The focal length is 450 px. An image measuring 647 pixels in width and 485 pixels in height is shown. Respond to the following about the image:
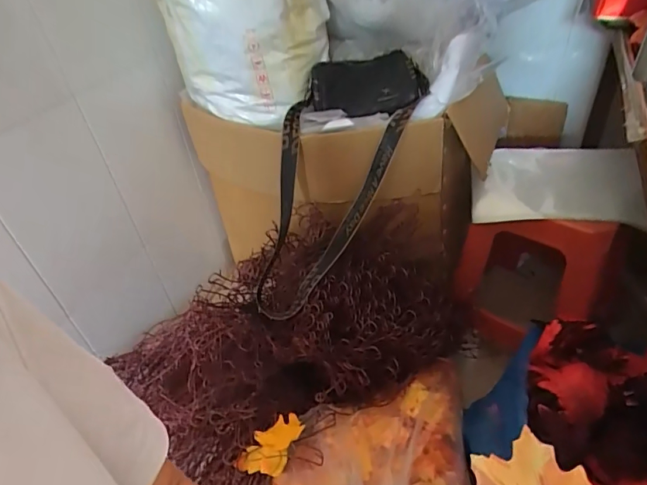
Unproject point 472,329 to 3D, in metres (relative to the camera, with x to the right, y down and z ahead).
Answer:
(0.377, 0.221, 1.137)

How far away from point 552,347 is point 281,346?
52.4 cm

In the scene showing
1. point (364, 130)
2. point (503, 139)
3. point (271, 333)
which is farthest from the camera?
point (503, 139)

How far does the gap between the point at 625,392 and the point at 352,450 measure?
0.490 m

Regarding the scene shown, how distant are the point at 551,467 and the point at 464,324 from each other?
0.851 m

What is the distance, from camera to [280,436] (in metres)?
0.842

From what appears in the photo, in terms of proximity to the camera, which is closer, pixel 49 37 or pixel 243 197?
pixel 49 37

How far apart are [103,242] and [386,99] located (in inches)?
33.03

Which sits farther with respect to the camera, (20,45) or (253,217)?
(253,217)

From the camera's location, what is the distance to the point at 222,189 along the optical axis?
52.38 inches

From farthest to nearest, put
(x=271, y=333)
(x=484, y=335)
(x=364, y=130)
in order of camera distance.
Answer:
(x=484, y=335) → (x=271, y=333) → (x=364, y=130)

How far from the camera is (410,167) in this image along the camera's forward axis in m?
0.951

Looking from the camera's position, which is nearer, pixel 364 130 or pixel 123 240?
pixel 364 130

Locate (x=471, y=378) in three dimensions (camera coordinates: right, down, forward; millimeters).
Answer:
(381, 351, 1156)

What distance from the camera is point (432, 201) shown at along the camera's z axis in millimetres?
1029

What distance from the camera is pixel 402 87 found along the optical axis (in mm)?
938

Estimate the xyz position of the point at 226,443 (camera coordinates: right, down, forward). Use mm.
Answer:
(-186, 387, 865)

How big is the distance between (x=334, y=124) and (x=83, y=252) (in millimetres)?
812

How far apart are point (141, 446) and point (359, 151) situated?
775 mm

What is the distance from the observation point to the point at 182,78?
3.396 ft

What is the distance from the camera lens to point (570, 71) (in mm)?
1375

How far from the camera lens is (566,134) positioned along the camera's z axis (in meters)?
1.247

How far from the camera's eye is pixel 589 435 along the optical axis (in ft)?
2.469
